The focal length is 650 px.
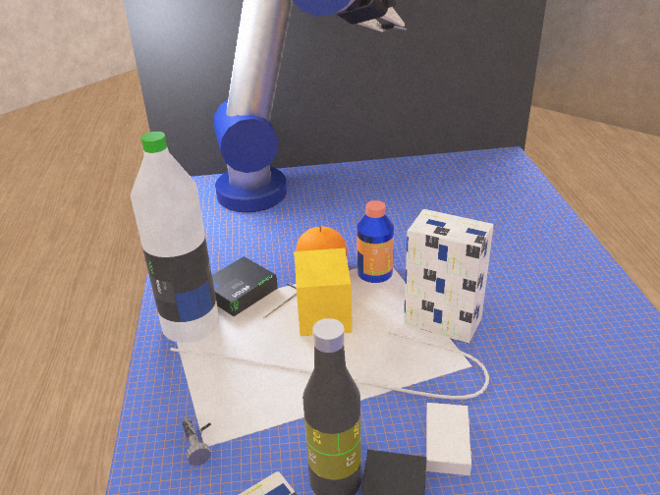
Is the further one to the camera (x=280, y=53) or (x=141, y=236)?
(x=280, y=53)

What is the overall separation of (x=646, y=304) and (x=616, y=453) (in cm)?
30.0

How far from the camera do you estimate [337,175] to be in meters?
1.367

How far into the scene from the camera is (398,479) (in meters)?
0.726

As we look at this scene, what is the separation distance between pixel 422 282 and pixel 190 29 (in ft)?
2.215

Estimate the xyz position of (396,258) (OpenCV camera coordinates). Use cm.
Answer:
(11.2, 1.9, 111.3)

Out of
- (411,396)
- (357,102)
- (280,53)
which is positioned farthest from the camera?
(357,102)

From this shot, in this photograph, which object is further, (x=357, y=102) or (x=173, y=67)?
(x=357, y=102)

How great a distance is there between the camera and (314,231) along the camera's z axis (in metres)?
1.051

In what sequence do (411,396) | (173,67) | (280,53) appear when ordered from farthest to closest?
(173,67), (280,53), (411,396)

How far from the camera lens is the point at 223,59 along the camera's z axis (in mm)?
1256

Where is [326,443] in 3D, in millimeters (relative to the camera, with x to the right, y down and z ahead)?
(-4, 203, 677)

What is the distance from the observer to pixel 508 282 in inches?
41.37

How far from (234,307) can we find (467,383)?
35.8cm

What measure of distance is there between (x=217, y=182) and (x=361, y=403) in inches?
24.02

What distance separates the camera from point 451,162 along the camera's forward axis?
4.576 feet

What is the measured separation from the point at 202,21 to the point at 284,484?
85.6 centimetres

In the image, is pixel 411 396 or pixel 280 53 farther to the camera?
pixel 280 53

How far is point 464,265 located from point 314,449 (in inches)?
12.69

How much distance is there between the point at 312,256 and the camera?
967mm

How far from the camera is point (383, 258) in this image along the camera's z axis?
1.034 m

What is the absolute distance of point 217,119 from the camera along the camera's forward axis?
4.037 feet

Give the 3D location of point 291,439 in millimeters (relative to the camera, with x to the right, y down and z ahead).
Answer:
(-48, 237, 805)
